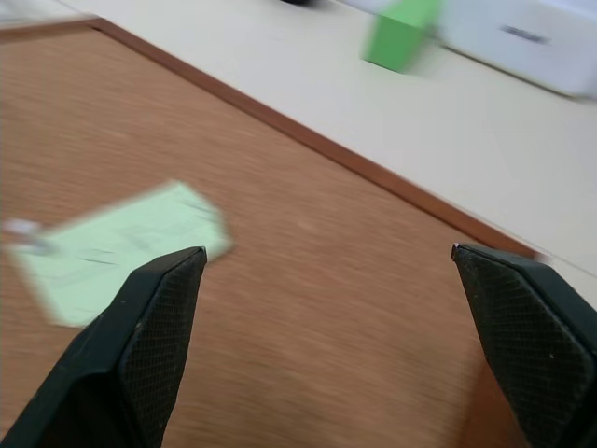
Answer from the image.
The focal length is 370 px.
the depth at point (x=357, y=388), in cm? I'd say 13.2cm.
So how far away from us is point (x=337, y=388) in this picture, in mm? Somewhere near 130mm.
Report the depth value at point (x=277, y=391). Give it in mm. Depth: 125mm.
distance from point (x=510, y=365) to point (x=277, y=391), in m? About 0.076m.
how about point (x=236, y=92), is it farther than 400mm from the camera no
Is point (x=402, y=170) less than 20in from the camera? yes
